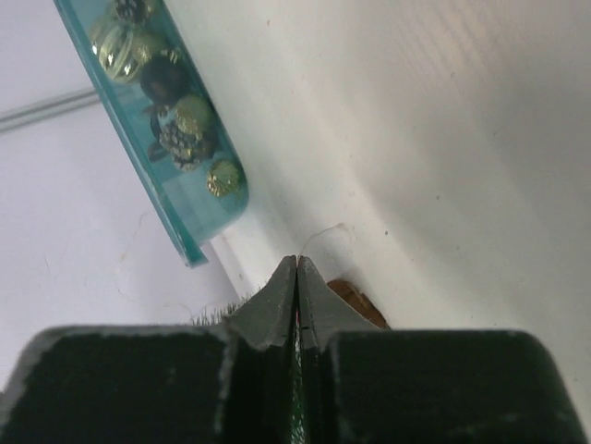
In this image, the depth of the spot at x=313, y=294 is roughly 10 centimeters.
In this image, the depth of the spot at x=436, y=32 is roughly 11 centimeters.
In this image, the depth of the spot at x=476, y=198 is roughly 13 centimeters.
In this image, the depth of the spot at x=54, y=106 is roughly 83 centimeters.
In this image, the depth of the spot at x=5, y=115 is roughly 79 centimeters.
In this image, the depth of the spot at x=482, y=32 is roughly 10 centimeters.
